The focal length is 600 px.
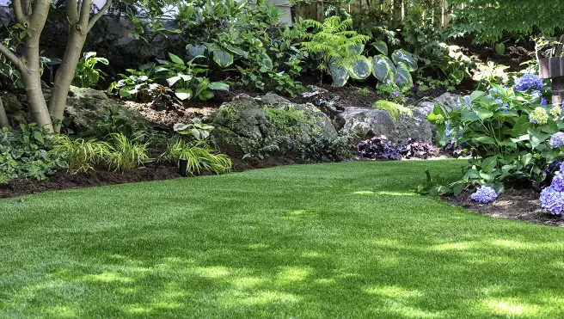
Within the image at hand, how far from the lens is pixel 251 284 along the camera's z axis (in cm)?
277

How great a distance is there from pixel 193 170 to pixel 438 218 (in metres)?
3.32

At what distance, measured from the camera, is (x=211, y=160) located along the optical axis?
6.98 metres

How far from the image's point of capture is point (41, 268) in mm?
3012

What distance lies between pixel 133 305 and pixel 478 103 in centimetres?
350

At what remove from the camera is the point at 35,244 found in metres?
3.50

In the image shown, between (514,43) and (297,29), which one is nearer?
(297,29)

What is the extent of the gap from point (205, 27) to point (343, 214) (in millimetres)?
6966

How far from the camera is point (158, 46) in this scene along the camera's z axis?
10.6m

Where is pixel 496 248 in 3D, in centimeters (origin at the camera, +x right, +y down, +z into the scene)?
(120, 50, 338)

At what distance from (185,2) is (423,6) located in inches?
215

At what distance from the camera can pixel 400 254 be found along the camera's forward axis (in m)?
3.26

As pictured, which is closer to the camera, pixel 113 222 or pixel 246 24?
pixel 113 222

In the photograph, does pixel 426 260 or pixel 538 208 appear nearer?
pixel 426 260

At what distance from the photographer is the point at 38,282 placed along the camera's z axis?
279cm

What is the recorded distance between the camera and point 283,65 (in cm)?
1131

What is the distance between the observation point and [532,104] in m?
4.86

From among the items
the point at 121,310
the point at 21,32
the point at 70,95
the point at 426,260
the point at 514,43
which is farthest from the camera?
the point at 514,43

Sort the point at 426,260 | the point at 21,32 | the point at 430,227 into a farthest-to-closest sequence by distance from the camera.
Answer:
the point at 21,32
the point at 430,227
the point at 426,260

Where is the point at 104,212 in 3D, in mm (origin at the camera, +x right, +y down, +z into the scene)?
(-1307, 393, 4445)

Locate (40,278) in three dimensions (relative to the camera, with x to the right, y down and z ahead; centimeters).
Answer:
(-114, 56, 286)

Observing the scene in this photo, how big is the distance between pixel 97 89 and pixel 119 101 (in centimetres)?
74

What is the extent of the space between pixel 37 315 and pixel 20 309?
0.11m
